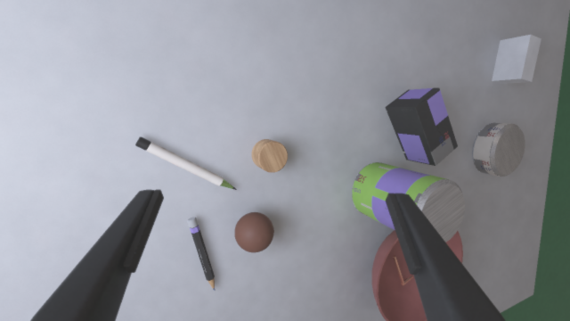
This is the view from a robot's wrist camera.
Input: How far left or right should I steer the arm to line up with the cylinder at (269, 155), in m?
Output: Left: 0.011 meters.
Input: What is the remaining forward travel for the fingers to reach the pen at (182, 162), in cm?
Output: Approx. 13.1 centimeters.
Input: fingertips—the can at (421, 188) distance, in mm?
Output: Approx. 228 millimeters.
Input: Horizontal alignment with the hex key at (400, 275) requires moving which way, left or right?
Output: Right.
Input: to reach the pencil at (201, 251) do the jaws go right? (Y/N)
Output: N.
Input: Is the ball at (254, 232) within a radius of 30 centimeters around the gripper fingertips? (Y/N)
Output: Y.
